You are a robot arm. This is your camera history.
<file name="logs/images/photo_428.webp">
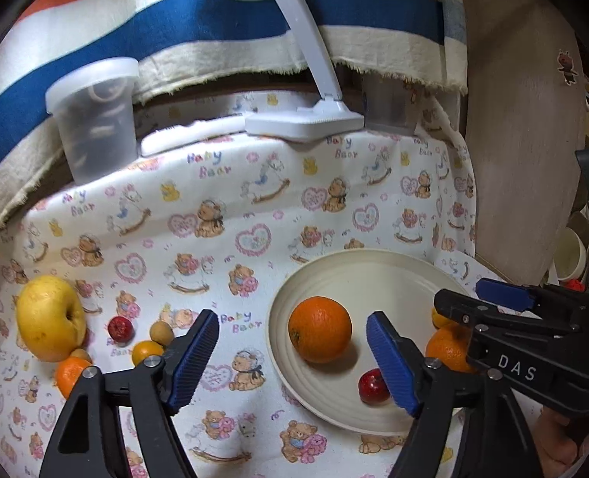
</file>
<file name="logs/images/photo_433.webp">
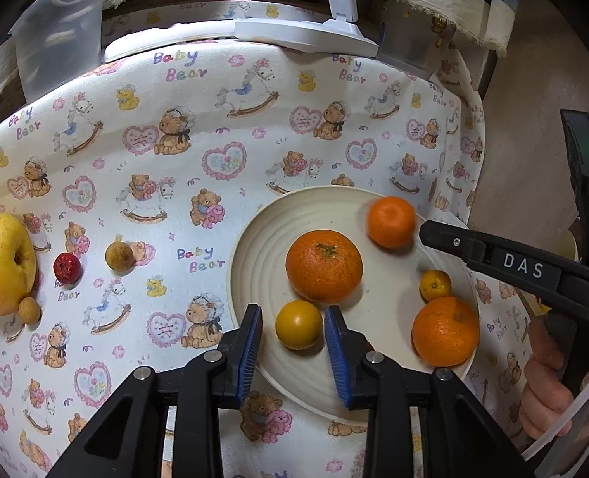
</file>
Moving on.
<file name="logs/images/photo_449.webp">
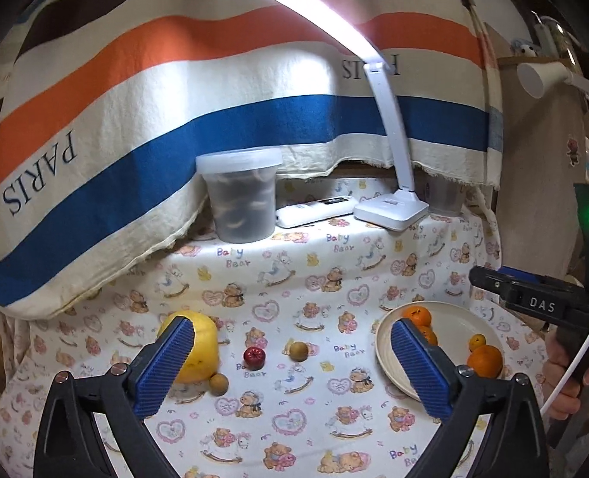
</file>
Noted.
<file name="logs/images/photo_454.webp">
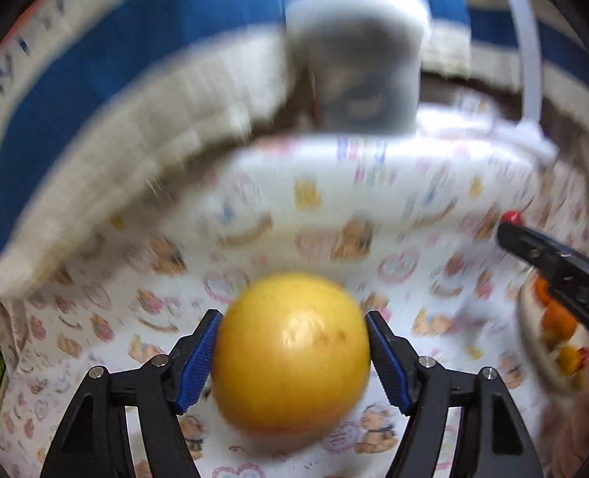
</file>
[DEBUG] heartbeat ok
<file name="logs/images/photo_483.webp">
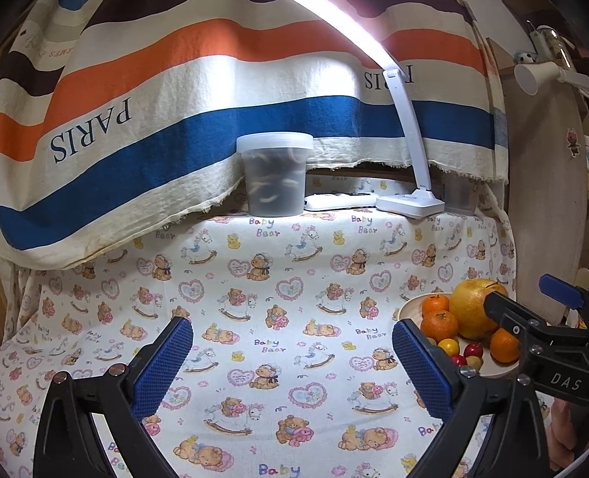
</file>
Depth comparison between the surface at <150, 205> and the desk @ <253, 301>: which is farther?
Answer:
desk @ <253, 301>
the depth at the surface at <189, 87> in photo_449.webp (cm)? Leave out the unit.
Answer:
22
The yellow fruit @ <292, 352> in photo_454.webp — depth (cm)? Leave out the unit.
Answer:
8
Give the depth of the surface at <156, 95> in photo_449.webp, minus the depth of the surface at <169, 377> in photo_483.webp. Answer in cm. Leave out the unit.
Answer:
10
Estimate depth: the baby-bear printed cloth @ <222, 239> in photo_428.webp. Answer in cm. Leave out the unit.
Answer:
22
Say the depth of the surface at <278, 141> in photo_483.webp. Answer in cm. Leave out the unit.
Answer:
27
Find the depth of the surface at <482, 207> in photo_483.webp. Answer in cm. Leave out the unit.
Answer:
40
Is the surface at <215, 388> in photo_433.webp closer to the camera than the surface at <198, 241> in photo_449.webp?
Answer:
Yes
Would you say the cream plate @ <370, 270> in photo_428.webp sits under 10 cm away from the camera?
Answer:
No
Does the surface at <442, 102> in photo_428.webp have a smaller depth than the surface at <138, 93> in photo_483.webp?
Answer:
No
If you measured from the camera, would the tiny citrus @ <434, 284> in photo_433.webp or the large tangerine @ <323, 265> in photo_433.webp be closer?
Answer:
large tangerine
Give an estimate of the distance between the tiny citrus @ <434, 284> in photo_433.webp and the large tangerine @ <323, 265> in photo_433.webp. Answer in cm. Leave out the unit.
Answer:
10
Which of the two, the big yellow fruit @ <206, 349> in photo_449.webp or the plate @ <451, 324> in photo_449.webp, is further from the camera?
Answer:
plate
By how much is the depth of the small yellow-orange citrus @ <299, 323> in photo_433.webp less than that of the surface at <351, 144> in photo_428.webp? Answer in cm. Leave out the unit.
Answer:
12
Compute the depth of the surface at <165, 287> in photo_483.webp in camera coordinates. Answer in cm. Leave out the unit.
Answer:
28
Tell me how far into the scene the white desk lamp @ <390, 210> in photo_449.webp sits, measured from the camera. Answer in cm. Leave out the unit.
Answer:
31
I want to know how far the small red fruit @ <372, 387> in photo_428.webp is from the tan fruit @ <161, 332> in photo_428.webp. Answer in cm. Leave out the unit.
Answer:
17
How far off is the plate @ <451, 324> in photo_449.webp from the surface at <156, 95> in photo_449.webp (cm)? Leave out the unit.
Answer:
48
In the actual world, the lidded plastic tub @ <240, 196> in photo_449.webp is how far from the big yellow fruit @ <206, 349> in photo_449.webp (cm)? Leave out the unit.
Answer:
17
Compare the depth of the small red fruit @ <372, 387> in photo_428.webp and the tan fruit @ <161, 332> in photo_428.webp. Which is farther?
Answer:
tan fruit
